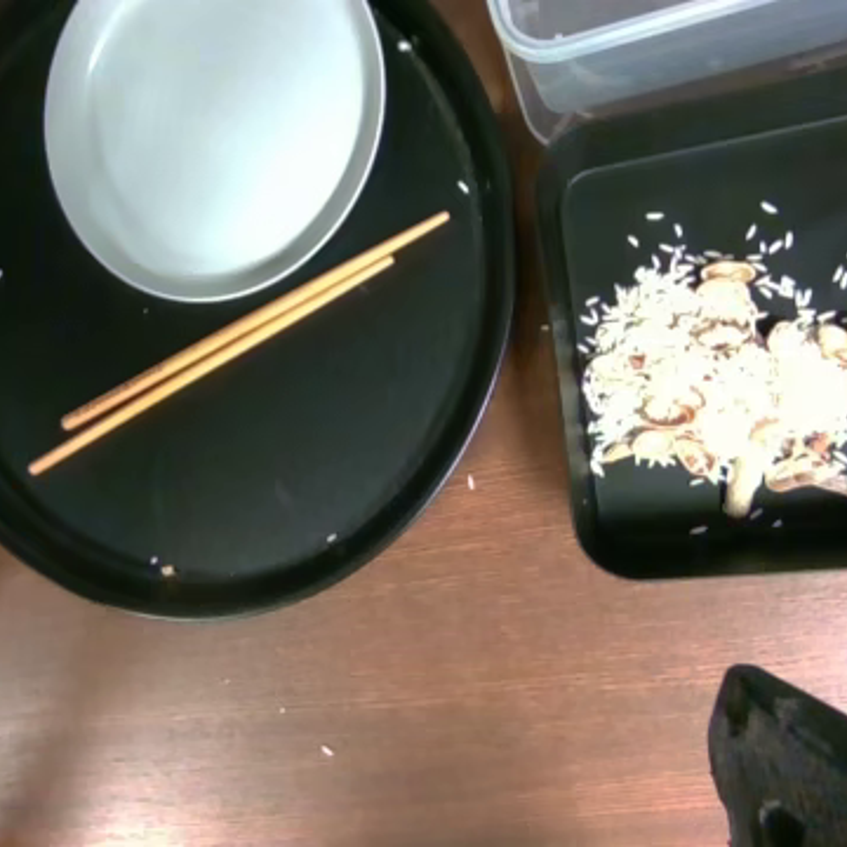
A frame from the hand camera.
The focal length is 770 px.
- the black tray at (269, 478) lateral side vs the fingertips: left
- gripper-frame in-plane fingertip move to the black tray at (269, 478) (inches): 2 to the left, 5 down
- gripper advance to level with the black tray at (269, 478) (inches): 11
